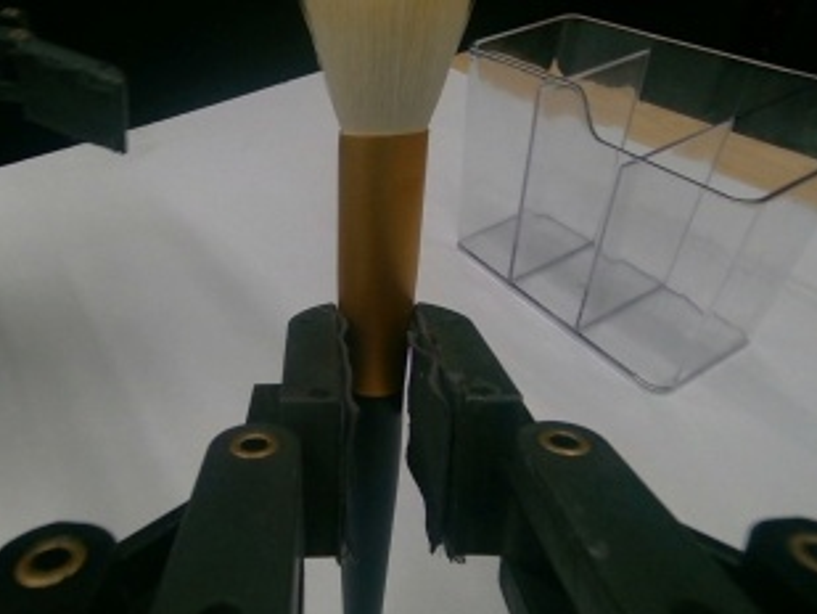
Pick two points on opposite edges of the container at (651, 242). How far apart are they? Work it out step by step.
True size ≈ 13.1 cm
Opposite edges: (464, 163), (799, 250)
Apparent size = √((799 − 464)² + (250 − 163)²) = 346 px
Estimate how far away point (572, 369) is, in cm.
23.6
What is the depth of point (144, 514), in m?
0.200
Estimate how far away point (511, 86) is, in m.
0.226
